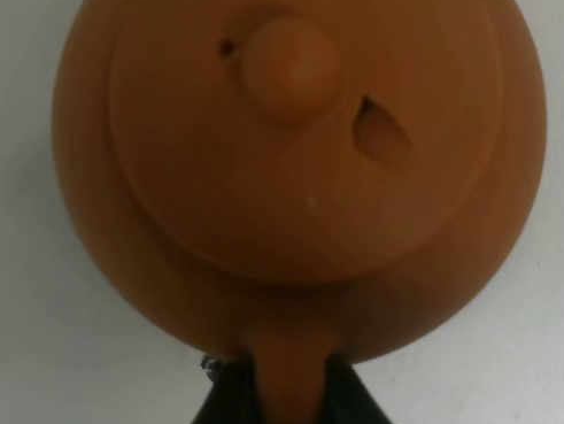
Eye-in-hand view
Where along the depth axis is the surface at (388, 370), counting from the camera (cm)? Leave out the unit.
17
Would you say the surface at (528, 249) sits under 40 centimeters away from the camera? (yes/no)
Yes
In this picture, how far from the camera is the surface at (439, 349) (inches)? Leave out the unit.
7
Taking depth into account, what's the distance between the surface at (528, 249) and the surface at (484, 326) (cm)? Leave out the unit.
2
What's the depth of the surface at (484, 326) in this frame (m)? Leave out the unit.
0.16
